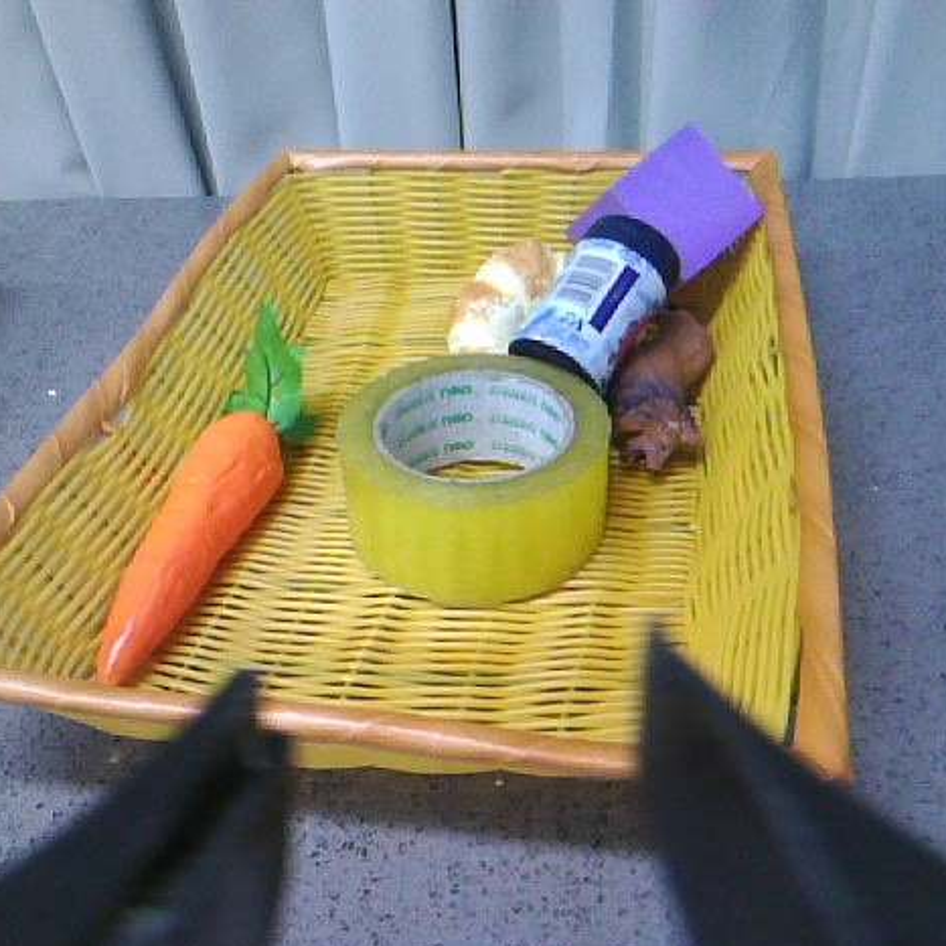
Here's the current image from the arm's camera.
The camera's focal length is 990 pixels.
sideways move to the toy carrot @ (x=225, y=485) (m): 0.092 to the left
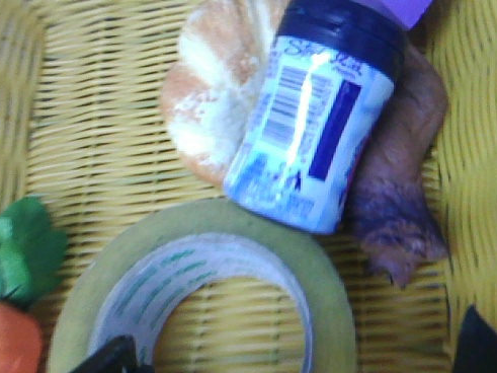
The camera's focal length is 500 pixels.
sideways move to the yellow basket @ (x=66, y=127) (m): 0.128 to the left
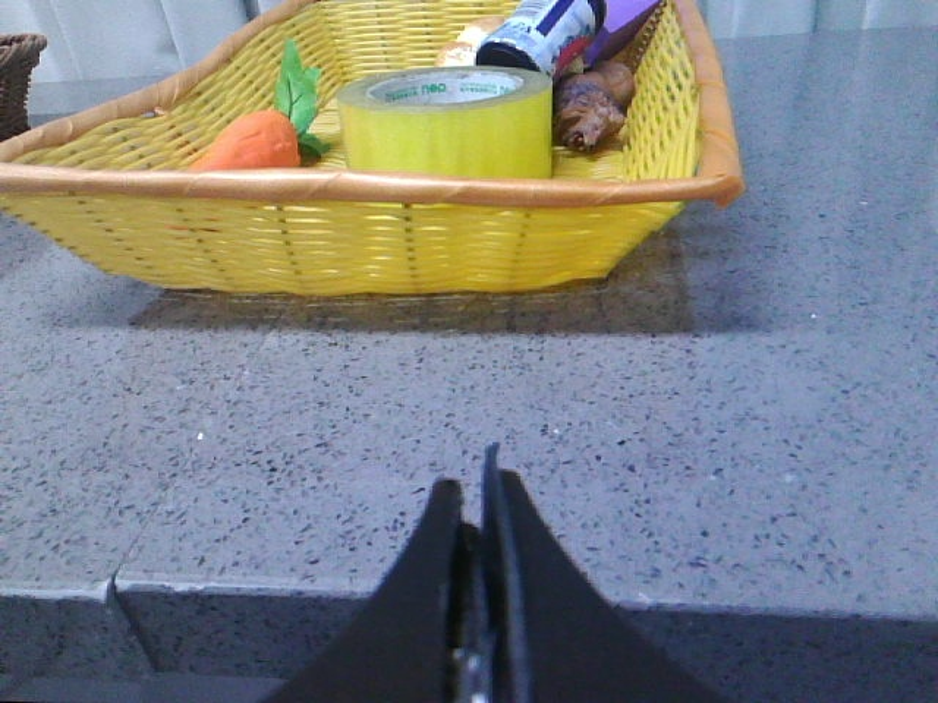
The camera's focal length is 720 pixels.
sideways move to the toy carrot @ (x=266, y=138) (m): 0.111 to the left
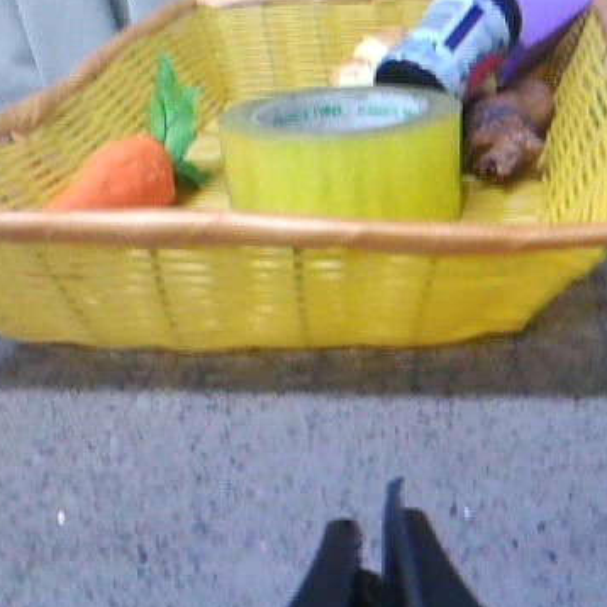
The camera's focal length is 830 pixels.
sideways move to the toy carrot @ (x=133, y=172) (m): 0.113 to the left
